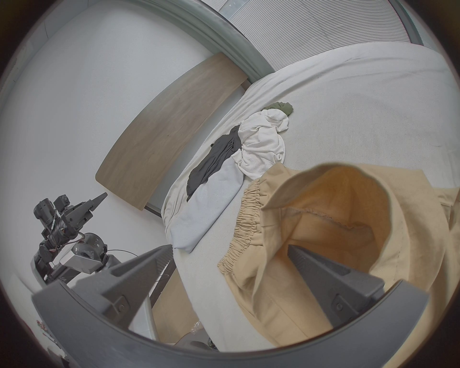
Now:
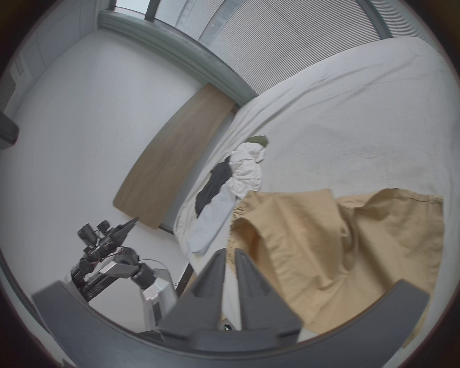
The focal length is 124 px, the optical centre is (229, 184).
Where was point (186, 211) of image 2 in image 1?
[176, 191]
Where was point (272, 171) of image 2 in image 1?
[302, 144]
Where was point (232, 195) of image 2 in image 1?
[238, 174]
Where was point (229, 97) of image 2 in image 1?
[241, 70]
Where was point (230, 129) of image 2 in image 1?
[239, 102]
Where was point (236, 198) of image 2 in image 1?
[245, 177]
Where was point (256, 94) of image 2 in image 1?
[273, 70]
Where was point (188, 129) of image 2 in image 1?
[190, 97]
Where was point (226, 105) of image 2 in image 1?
[236, 78]
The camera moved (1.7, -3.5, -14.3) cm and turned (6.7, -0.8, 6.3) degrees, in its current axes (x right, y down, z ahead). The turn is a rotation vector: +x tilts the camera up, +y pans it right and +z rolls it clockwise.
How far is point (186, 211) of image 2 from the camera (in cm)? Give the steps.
Same point in image 1: (176, 191)
Lens distortion: small
With the camera's turn undone = (176, 191) rotated by (-6.7, 0.8, -6.3) degrees = (179, 211)
Disparity in x = 179 − 186 = -7 px, too small to triangulate
Estimated depth ≈ 80.8 cm
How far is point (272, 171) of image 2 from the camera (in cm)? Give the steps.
Same point in image 1: (302, 144)
Lens distortion: too large to triangulate
Estimated depth ≈ 39.6 cm
